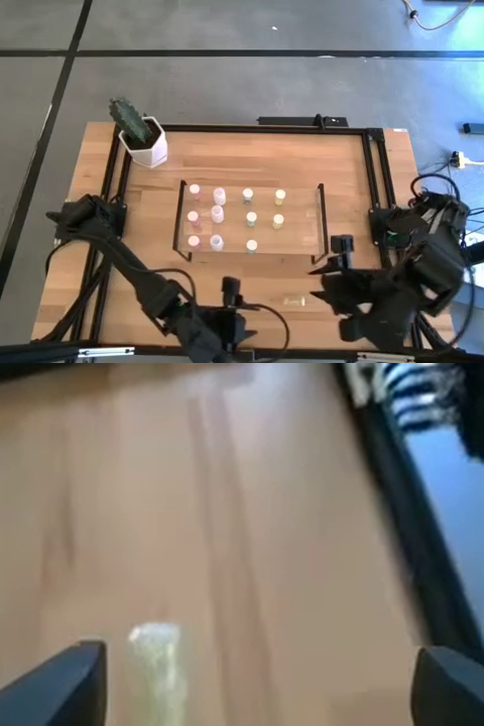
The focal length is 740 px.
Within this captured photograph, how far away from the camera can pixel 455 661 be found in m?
0.098

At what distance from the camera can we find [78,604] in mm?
399

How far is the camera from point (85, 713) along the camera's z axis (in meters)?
0.089

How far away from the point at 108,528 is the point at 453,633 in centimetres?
20.0

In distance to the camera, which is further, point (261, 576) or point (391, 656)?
point (261, 576)

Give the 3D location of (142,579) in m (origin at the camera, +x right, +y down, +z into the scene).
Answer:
(-0.055, 0.019, 0.404)

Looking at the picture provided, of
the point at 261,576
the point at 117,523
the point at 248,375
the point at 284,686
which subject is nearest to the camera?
the point at 284,686

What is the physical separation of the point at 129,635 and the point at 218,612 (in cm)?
4.8

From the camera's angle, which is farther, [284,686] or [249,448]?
[249,448]

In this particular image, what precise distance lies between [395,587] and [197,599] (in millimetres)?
102

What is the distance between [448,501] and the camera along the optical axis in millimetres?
1441

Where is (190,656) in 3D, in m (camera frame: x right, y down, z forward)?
(-0.026, 0.056, 0.369)

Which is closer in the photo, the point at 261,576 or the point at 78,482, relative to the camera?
the point at 261,576

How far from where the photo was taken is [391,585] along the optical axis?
0.379m

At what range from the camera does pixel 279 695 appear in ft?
1.146

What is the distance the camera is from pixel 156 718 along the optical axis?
0.350 m

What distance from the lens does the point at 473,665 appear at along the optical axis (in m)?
0.095

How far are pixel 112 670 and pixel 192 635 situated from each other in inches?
1.73

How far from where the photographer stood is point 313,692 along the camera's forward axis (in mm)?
348

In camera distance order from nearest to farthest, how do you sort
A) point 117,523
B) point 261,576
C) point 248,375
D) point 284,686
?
1. point 284,686
2. point 261,576
3. point 117,523
4. point 248,375

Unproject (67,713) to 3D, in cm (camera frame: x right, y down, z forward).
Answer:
(-2.0, 1.9, 8.1)

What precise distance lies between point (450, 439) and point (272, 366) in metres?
0.212

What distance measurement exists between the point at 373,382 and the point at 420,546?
119mm
